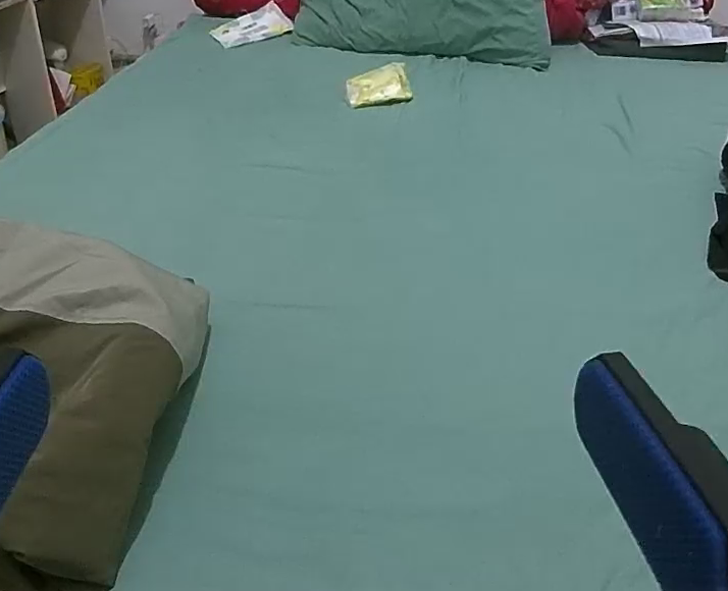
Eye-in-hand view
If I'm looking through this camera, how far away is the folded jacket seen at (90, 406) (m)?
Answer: 0.406m.
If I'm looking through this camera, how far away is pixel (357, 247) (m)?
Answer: 0.702m.
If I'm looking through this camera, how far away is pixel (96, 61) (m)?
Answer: 1.907m.
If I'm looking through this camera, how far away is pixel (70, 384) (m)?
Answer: 0.435m.
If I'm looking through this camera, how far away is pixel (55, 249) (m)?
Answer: 0.519m.
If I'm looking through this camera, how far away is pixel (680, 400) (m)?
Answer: 0.501m.
